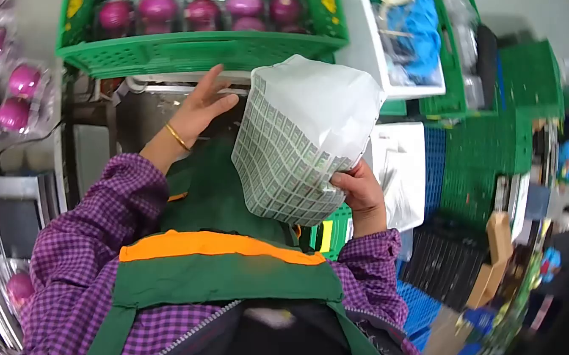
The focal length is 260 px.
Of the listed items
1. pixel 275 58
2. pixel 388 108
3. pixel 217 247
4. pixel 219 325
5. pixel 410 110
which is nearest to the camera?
pixel 219 325

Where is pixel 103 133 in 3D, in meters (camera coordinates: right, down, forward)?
(-0.571, -0.128, 0.671)

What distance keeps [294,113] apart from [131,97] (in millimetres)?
1133

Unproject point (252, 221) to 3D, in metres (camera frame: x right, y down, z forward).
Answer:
(-0.049, 0.070, 0.409)

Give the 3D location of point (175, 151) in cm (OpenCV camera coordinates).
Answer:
(-16.3, -3.7, 36.4)

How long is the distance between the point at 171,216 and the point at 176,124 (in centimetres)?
14.9

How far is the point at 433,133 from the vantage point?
154.2cm

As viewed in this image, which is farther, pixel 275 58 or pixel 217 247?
pixel 275 58

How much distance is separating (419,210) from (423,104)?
0.437 metres

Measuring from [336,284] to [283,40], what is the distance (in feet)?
1.510

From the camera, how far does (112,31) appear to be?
1.401ft

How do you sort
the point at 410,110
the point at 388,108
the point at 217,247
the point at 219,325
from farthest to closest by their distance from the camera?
1. the point at 410,110
2. the point at 388,108
3. the point at 217,247
4. the point at 219,325

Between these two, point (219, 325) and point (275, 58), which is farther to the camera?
point (275, 58)

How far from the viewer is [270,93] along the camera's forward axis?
1.233ft

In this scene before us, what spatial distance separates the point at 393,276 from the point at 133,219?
42.3cm

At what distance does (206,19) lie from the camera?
0.506 metres

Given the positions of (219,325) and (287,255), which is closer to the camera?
(219,325)

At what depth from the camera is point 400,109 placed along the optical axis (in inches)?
36.05

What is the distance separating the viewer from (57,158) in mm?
392

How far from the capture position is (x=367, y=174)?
384 millimetres

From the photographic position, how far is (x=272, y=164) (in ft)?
1.304

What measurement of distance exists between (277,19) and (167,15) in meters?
0.275

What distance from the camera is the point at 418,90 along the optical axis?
64.9cm
